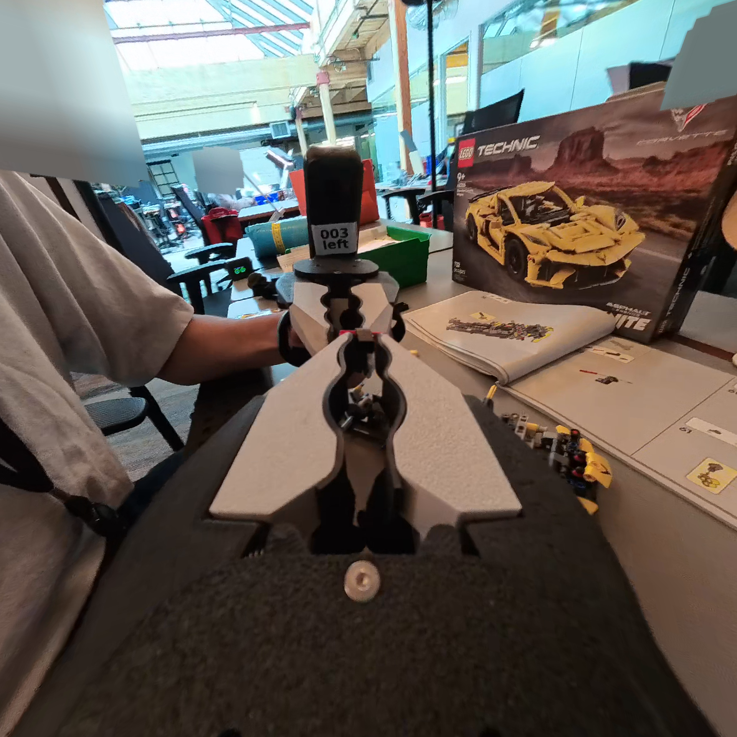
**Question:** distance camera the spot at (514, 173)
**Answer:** 0.474 m.

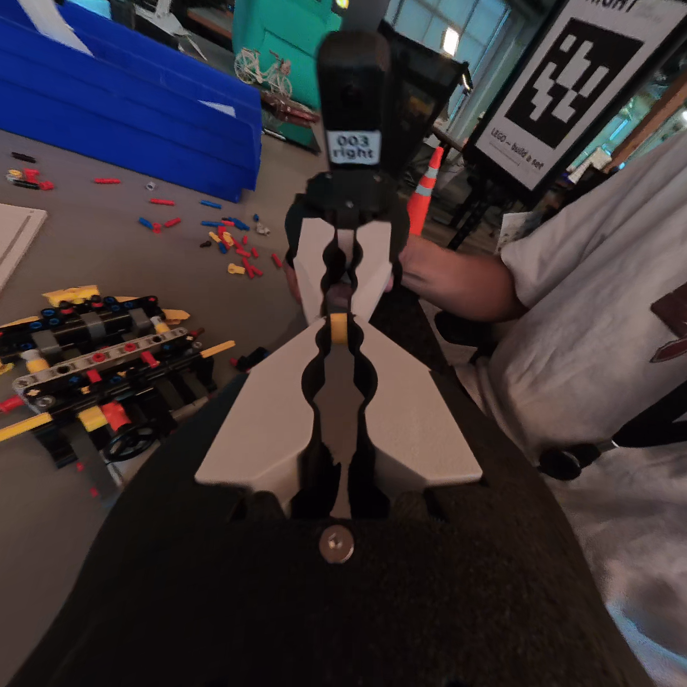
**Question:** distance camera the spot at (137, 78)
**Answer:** 0.291 m.

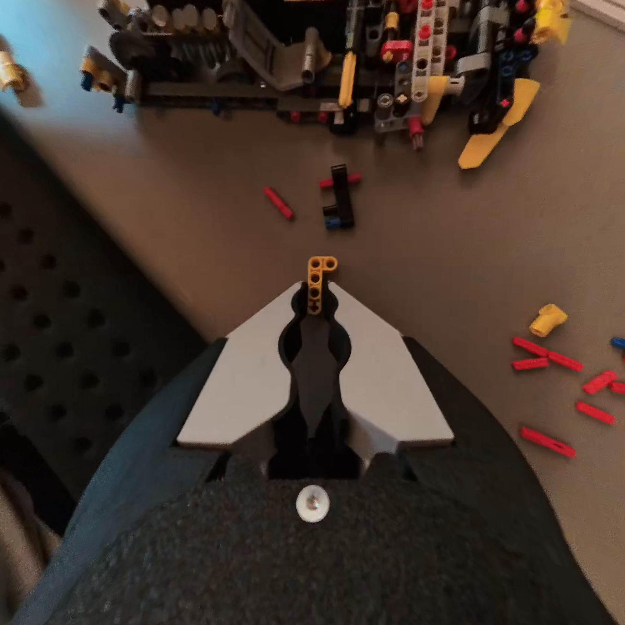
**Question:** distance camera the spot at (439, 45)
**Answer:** 0.140 m.

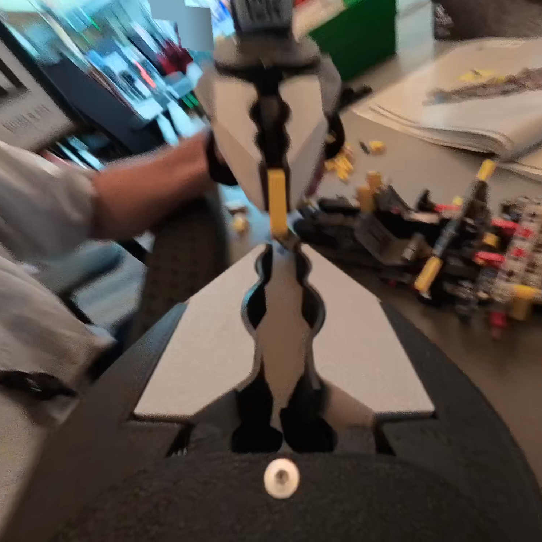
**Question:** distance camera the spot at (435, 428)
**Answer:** 0.058 m.

